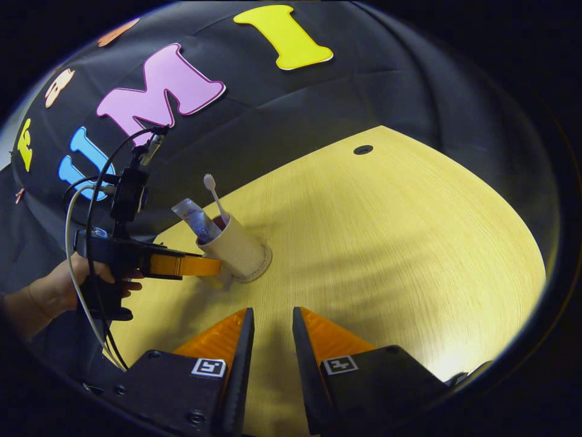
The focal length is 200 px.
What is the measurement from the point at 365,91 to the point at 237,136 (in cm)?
41.9

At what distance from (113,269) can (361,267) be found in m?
0.304

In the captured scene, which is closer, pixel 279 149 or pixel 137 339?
pixel 137 339

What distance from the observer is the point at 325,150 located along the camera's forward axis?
551 millimetres

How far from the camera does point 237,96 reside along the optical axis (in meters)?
0.412

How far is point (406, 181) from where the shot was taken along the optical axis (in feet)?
0.997

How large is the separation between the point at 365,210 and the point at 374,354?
0.874ft

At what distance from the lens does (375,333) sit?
0.159 metres

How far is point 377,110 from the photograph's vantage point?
47.9 centimetres

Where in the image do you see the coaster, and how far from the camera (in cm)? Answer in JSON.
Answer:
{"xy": [260, 270], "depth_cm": 30.7}

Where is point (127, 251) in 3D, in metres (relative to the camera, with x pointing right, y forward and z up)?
(-0.178, 0.157, -0.041)

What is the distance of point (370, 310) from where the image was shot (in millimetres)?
184

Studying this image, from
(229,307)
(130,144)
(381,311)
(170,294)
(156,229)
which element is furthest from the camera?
(156,229)

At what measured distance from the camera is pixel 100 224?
58.5 centimetres

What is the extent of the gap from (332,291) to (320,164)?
1.253ft

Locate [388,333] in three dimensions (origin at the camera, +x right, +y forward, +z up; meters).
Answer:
(0.109, 0.151, -0.132)

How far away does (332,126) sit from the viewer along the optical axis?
1.713ft

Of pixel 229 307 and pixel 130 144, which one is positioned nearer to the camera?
pixel 229 307
